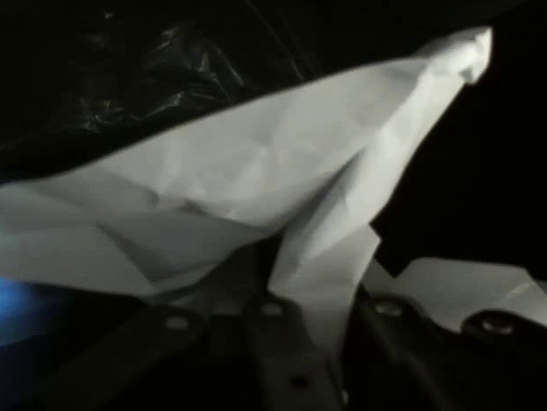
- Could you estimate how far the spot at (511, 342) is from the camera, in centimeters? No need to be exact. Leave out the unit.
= 13
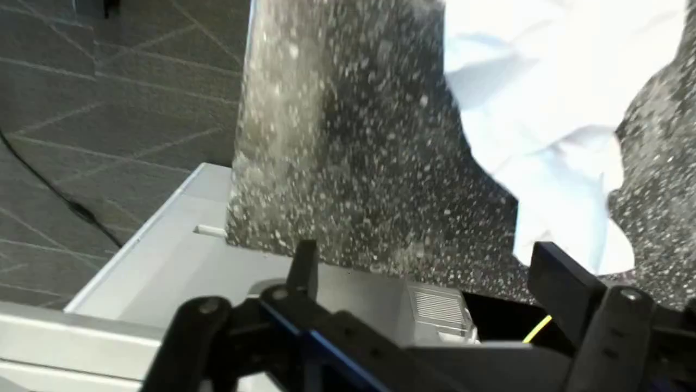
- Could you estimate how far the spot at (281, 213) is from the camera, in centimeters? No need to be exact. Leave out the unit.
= 24
